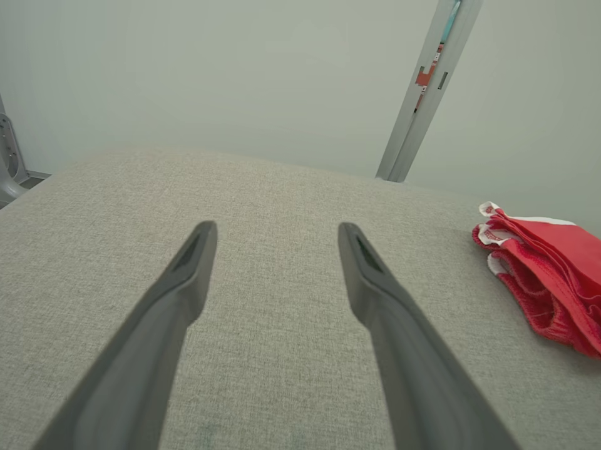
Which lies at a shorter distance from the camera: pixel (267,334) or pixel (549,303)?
pixel (267,334)
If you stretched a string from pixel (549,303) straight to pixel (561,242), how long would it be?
2.4 inches
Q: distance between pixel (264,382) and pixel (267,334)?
1.3 inches
